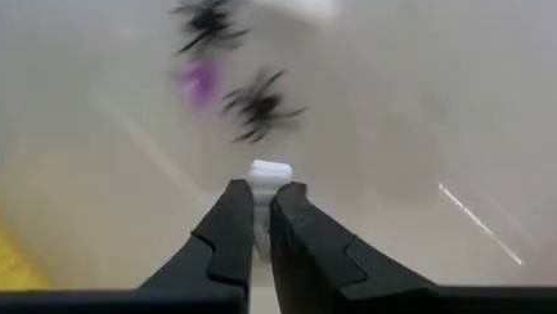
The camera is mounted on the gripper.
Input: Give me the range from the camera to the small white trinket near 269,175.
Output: 10.6 cm
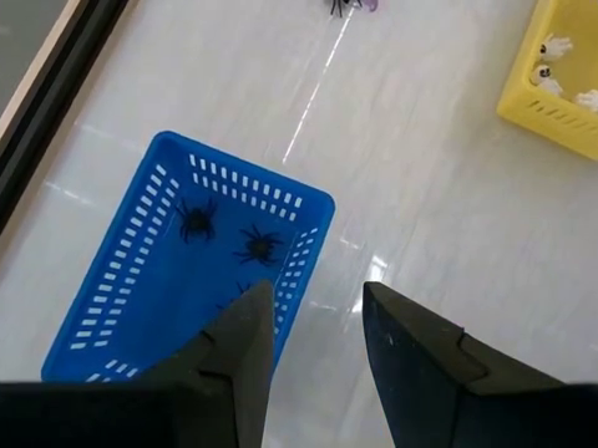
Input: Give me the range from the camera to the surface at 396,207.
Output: 29.8 cm
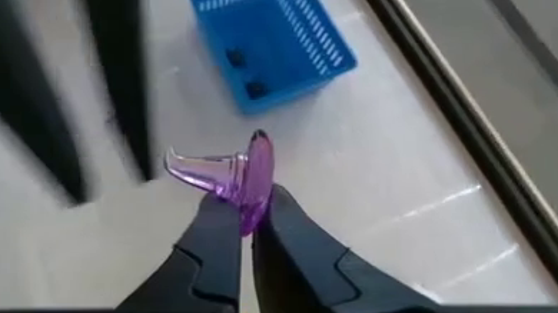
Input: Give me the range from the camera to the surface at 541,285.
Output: 44.6 cm
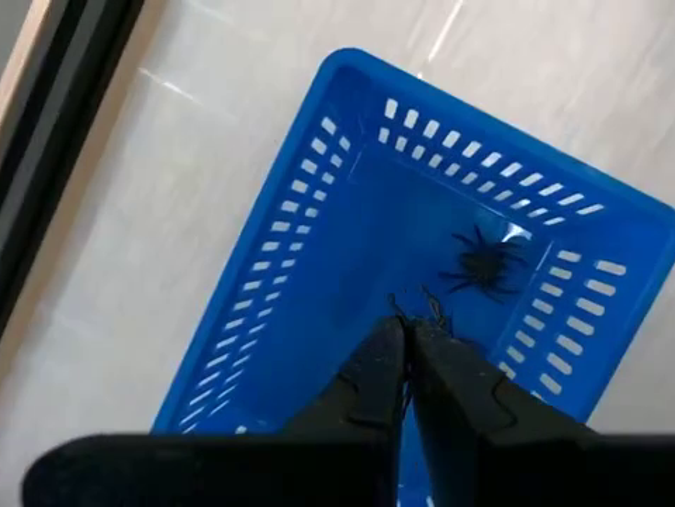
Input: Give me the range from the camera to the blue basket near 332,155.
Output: 16.1 cm
